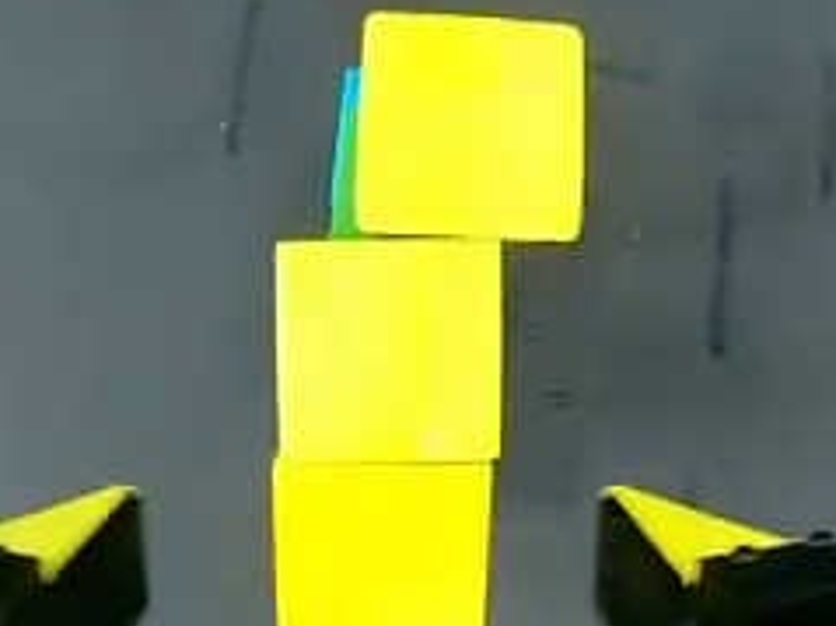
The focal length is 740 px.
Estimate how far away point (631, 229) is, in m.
0.182
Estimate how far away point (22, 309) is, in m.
0.188
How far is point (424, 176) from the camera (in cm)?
9.7
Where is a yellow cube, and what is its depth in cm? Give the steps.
Pixel: (470, 103)
Opposite edges: (356, 121), (583, 133)
Apparent size = √((583 - 356)² + (133 - 121)²) = 227 px
True size ≈ 3.0 cm
Distance from the camera = focal length × true size / apparent size = 740 × 3.0 / 227 = 9.8 cm
